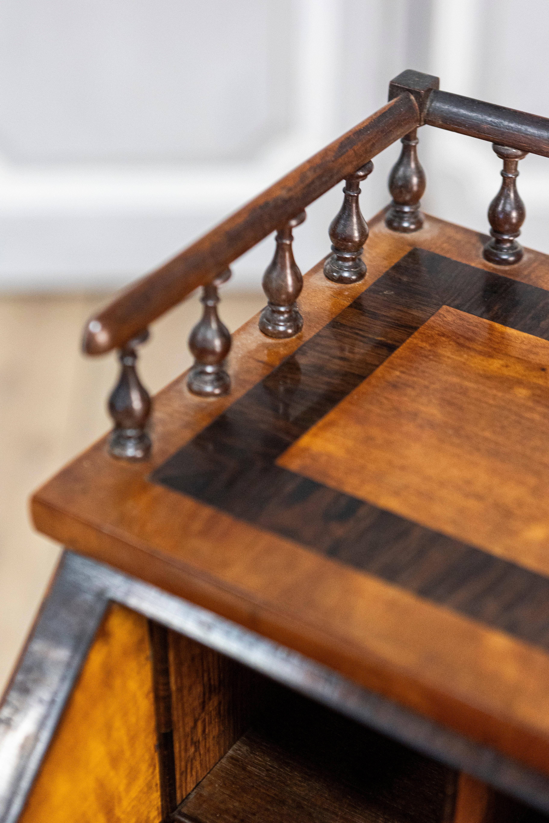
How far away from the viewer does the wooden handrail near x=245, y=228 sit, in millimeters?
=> 634 millimeters.
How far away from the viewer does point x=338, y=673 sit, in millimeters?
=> 566 millimeters.
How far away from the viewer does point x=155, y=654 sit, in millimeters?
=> 648 millimeters.
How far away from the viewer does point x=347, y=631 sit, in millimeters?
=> 559 millimeters.
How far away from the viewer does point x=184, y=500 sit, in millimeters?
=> 606 millimeters.
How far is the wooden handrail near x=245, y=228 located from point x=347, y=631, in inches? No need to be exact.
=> 7 inches.
